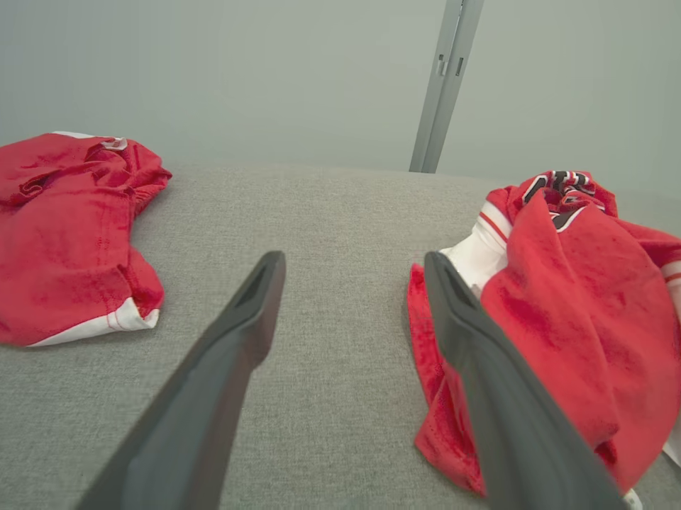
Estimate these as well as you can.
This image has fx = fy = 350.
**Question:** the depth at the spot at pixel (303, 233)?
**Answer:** roughly 11.8 inches

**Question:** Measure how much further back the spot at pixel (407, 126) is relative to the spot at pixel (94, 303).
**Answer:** roughly 17.9 inches

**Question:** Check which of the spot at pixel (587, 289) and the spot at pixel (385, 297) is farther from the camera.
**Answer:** the spot at pixel (385, 297)

